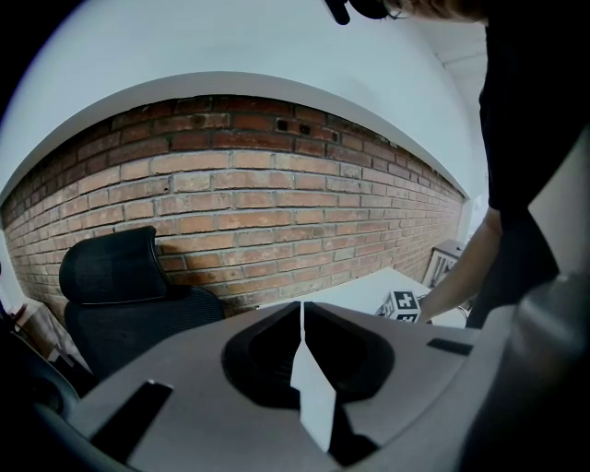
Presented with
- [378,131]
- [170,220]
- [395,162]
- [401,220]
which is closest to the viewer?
[170,220]

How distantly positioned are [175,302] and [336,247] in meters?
0.56

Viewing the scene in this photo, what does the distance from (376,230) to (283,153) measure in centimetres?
56.1

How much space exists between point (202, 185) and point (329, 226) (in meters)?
0.45

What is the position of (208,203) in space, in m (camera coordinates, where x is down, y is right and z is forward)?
(-0.093, -0.251, 0.358)

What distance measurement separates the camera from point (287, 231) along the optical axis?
0.47 meters

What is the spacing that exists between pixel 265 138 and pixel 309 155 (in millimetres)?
149

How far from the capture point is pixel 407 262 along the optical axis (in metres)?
0.92

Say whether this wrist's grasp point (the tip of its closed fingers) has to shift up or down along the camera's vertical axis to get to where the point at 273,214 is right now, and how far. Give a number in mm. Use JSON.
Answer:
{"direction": "up", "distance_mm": 121}

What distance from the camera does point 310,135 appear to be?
1.327ft

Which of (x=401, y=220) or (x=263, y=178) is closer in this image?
(x=263, y=178)

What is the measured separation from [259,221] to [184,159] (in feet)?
0.94

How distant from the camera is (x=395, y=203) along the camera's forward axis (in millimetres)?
657

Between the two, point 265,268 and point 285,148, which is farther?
point 265,268

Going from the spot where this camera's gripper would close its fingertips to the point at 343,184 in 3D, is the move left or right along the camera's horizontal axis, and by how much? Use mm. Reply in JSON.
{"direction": "right", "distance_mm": 173}

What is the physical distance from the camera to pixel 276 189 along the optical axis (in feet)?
1.38

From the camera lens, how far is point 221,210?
1.242 ft

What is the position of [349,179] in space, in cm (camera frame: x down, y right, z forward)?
(-22.2, 21.1, 50.9)

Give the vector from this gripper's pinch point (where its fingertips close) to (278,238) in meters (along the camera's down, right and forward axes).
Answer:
(-0.044, -0.067, 0.358)

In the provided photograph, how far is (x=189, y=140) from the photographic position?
28.6 cm

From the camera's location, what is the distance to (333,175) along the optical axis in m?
0.48

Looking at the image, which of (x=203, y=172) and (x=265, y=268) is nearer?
(x=203, y=172)

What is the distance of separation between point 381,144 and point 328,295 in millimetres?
733

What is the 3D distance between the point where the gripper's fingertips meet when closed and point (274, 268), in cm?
39.8

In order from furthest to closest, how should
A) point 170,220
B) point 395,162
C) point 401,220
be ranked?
point 401,220 > point 395,162 > point 170,220

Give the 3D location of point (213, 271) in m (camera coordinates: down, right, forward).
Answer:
(0.119, -0.272, 0.412)

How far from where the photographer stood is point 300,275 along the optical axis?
54.2 cm
